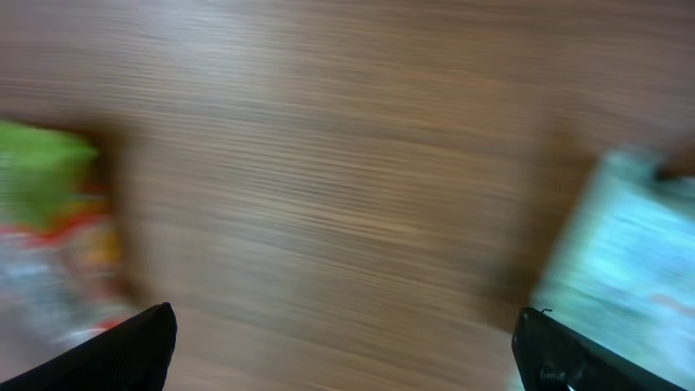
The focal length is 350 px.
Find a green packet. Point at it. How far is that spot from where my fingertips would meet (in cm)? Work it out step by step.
Where the fingertips would meet: pixel (343, 323), depth ~ 9.5 cm
Green packet: pixel (47, 156), depth ~ 18.6 cm
Ahead = object depth - fingertip depth = 18.6 - 9.5 = 9.1 cm
Right of the fingertips ~ -15.8 cm
Down from the fingertips ~ -5.5 cm
Straight-line distance = sqrt(ahead**2 + right**2 + down**2) = sqrt(9.1**2 + (-15.8)**2 + (-5.5)**2) = 19.0 cm
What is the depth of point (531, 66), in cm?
13.5
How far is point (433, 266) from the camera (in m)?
0.18
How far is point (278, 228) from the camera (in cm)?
19.8
